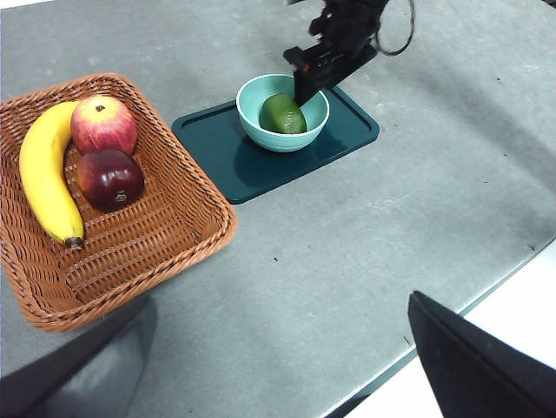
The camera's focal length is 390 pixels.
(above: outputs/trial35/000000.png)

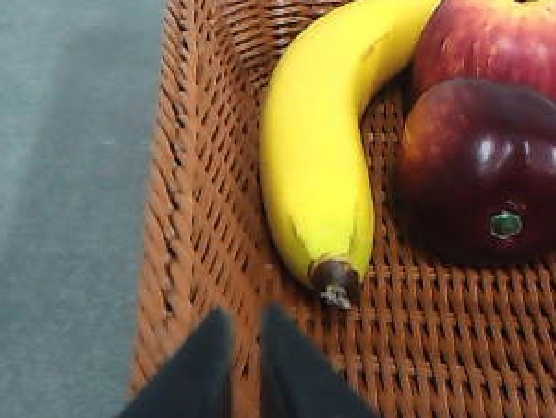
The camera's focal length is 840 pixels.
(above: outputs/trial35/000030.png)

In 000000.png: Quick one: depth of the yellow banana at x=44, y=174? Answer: ~40.4 centimetres.
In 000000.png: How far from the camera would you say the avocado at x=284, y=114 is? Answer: ~49.7 centimetres.
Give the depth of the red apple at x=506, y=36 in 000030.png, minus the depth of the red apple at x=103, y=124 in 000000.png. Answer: -11.2 centimetres.
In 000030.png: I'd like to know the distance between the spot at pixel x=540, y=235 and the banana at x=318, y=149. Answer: ~7.8 centimetres.
